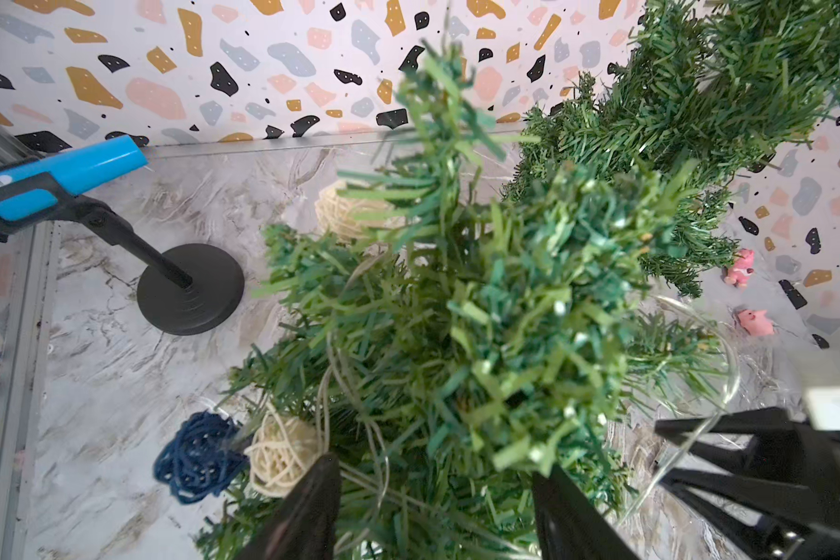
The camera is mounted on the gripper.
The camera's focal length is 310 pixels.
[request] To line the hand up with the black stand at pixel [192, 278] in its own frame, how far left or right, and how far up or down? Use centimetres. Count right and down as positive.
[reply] -30.6, 7.6
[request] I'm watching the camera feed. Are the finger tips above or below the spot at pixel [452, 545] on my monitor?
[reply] above
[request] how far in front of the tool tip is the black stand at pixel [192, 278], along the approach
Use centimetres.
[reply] 29.4
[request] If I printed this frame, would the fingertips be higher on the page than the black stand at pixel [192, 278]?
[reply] no
